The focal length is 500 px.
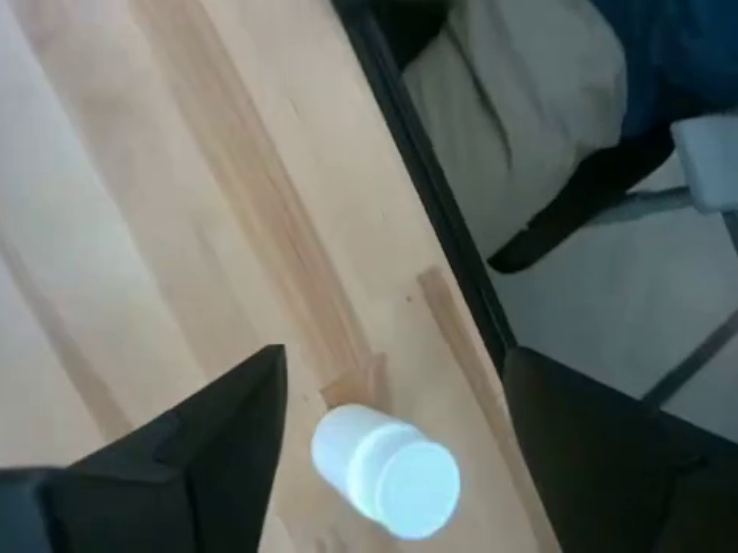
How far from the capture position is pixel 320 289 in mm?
243

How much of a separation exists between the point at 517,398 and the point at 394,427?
106 mm

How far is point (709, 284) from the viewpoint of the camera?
4.718ft

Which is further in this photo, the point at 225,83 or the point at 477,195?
the point at 477,195

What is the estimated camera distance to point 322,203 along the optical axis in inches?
9.69

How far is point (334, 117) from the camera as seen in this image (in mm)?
252

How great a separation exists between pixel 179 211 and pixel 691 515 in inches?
8.20

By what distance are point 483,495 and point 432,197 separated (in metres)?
0.169

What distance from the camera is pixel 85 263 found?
0.200 metres

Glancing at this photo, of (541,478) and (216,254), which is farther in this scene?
(216,254)

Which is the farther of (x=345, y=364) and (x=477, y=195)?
(x=477, y=195)

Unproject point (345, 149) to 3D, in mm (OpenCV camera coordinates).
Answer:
(-12, -64, 253)

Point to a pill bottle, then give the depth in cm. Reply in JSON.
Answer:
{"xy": [386, 470], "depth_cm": 17.7}

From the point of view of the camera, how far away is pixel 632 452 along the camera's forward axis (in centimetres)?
6.6

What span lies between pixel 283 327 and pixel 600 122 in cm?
50.7

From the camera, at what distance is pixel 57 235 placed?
196 mm

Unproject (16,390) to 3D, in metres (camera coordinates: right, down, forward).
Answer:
(-0.137, 0.044, 0.186)

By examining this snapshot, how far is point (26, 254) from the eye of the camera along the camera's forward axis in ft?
0.627
